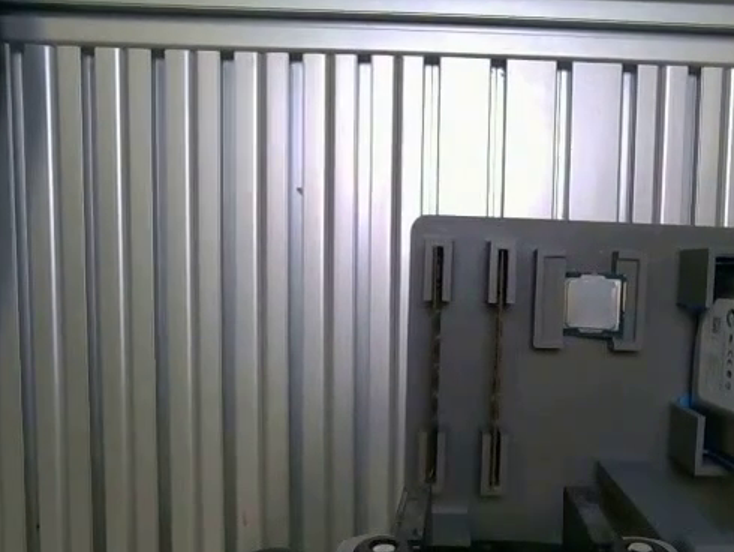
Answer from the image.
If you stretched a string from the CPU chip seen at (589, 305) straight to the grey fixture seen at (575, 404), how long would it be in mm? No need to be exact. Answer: 60 mm
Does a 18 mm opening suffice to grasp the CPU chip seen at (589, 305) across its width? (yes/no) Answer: no
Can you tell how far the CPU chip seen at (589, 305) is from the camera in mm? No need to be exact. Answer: 344 mm
